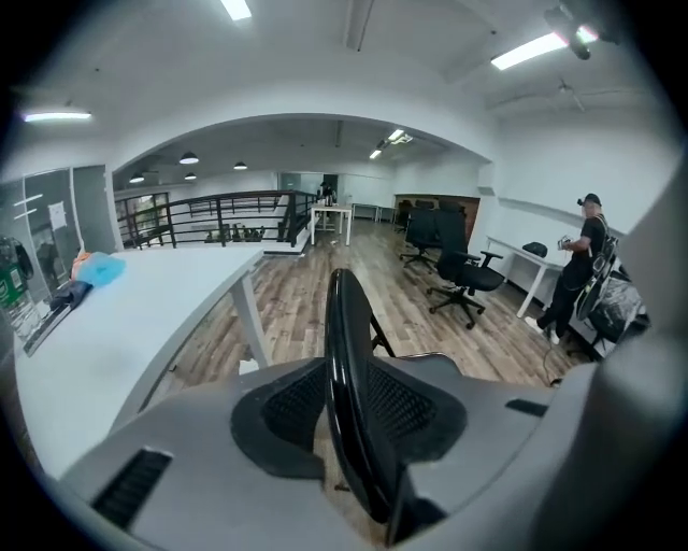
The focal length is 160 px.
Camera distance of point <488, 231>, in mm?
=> 2837 millimeters from the camera.
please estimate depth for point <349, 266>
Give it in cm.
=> The depth is 248.9 centimeters.
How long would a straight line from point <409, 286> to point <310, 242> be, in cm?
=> I'd say 242.1 centimeters.
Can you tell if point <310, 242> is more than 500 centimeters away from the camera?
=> no
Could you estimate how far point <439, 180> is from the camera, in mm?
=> 4360 millimeters, roughly.
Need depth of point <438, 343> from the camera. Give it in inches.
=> It's about 46.7 inches away.
